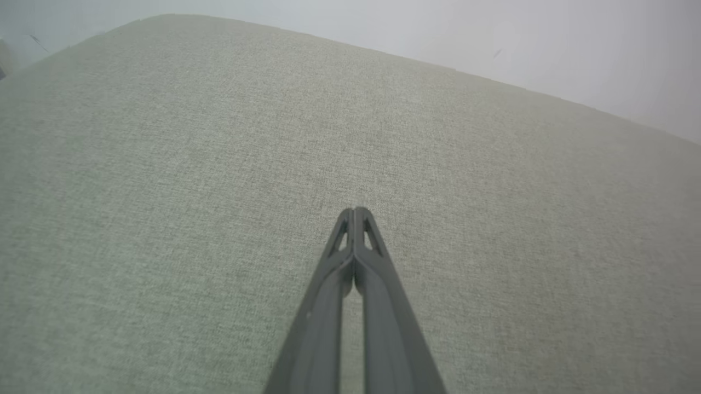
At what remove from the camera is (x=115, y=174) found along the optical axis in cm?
15.6

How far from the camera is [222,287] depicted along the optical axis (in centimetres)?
13.2

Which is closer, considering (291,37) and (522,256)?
(522,256)

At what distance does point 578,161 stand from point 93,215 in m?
0.382

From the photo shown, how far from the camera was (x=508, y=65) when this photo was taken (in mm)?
552

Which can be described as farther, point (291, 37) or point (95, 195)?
point (291, 37)

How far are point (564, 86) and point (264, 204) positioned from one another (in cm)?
71.2

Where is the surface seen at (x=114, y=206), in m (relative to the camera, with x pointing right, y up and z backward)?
(-0.134, 0.001, -0.144)

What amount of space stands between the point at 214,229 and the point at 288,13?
55.2 centimetres

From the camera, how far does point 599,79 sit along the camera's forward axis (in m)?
0.546

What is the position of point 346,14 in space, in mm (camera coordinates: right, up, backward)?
(-11, 385, -517)

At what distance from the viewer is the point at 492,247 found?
172 millimetres

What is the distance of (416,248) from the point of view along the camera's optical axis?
0.531 ft

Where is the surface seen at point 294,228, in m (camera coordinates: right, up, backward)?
(-0.033, -0.012, -0.156)

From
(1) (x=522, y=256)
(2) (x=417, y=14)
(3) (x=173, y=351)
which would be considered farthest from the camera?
(2) (x=417, y=14)

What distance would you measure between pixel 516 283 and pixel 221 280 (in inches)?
6.67

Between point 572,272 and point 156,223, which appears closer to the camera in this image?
point 156,223

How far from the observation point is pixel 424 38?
0.533 meters

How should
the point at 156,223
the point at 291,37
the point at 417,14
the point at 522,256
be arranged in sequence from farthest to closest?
1. the point at 417,14
2. the point at 291,37
3. the point at 522,256
4. the point at 156,223

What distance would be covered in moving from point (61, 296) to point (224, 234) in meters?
0.078

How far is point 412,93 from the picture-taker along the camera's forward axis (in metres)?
0.278

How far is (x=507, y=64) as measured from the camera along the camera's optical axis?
55.1 cm

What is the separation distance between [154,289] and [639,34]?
0.839 metres
